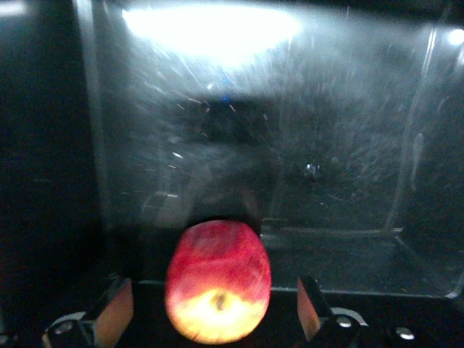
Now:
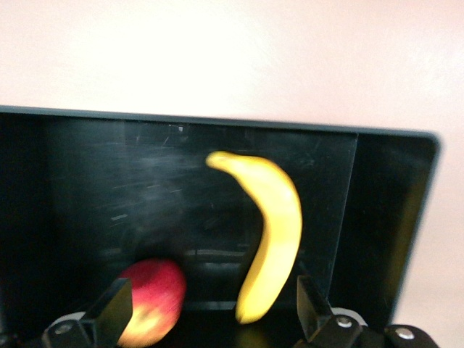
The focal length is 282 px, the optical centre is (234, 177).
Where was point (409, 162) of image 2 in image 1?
out of view
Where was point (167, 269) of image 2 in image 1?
[247, 237]
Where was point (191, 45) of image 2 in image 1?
out of view
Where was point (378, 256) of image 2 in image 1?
out of view
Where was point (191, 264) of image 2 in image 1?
[273, 234]
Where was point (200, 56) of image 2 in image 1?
out of view
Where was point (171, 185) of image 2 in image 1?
[259, 112]
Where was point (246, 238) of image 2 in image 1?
[357, 201]
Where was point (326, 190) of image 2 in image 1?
out of view
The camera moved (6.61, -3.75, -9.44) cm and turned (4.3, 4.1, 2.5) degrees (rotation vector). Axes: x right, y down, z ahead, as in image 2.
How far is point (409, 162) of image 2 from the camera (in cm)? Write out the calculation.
Same point in image 1: out of view, so can't triangulate
Depth ≈ 22.6 cm
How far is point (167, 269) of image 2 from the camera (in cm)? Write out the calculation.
Same point in image 1: (247, 237)
Lens distortion: small
With the camera's turn undone = (247, 237) rotated by (-4.3, -4.1, -2.5) degrees = (230, 259)
Disparity in x = 230 − 167 = 63 px
Pixels from centre = 230 − 234 = -4 px
Depth = (focal length × move right − pixels from centre × move ahead) / disparity = (282 × 6.61 − (-4) × (-9.44)) / 63 = (1864.02 − 37.76) / 63 = 1826.26 / 63 = 29.0 cm
